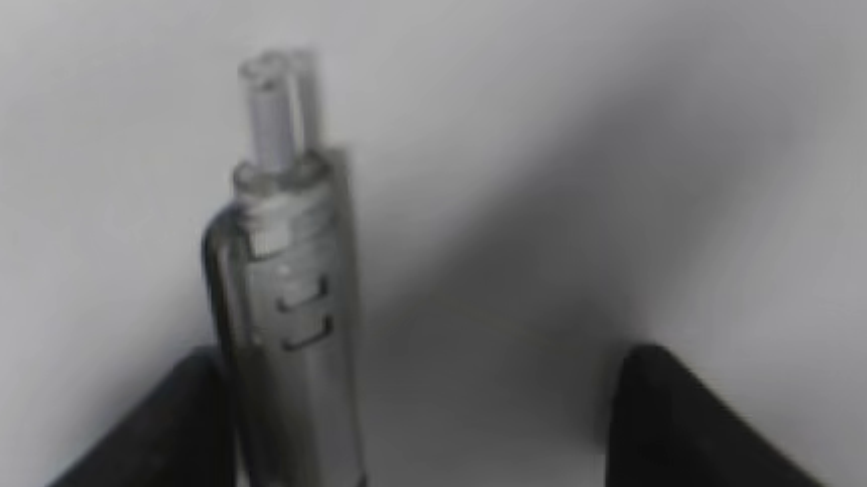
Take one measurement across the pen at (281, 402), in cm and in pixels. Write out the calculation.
True span ≈ 1.5 cm
Opposite edges: (231, 409), (357, 394)
Apparent span = √((357 - 231)² + (409 - 394)²) = 127 px
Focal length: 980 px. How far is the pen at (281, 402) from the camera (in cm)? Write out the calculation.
Distance = focal length × true span / apparent span = 980 × 1.5 / 127 = 11.6 cm
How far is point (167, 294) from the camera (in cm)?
11.6
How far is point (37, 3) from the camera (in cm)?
10.0
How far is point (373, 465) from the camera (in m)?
0.127
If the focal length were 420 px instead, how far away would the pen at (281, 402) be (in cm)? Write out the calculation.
Distance = focal length × true span / apparent span = 420 × 1.5 / 127 = 5.0 cm
